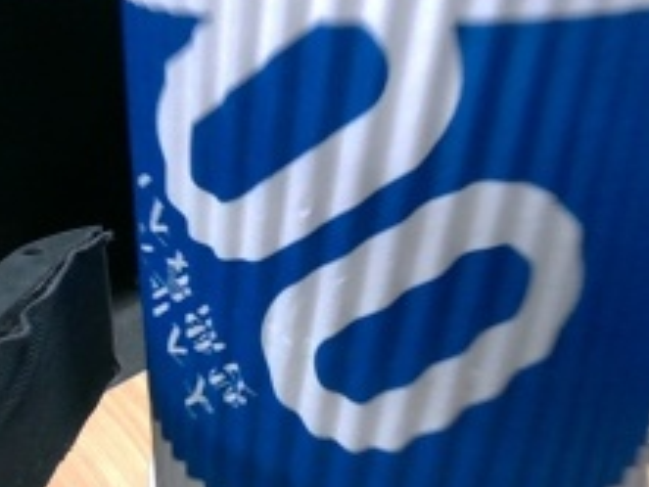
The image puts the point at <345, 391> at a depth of 7 centimeters.
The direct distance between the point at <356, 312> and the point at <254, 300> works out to 1 centimeter.
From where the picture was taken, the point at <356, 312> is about 6 centimeters away.
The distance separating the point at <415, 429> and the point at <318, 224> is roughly 2 centimeters.
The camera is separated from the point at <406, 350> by 6 centimeters.
